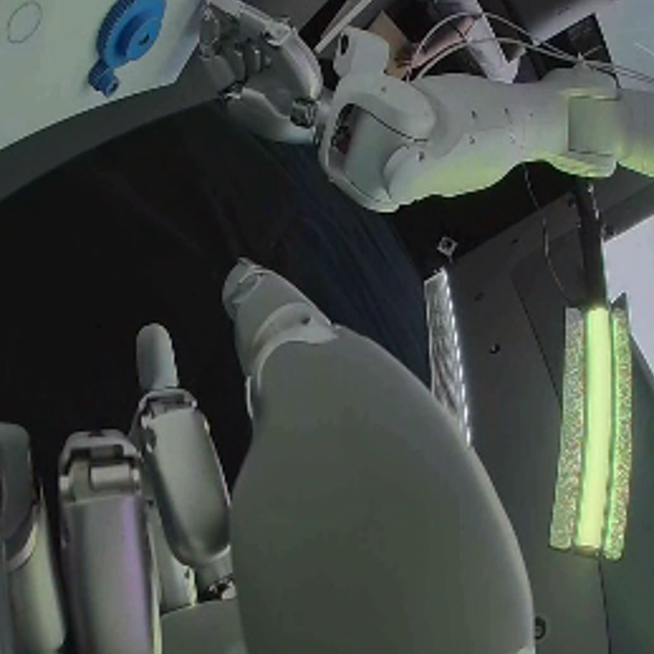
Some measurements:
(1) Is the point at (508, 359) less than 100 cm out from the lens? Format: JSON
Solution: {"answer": false}
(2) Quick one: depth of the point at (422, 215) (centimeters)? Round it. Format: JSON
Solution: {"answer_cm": 293}
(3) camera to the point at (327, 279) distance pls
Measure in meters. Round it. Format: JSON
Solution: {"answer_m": 1.53}
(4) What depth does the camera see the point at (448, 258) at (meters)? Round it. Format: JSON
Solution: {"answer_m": 3.00}
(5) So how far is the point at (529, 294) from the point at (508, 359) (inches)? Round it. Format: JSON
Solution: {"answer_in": 18}
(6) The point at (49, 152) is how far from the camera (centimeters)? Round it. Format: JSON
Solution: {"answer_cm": 24}
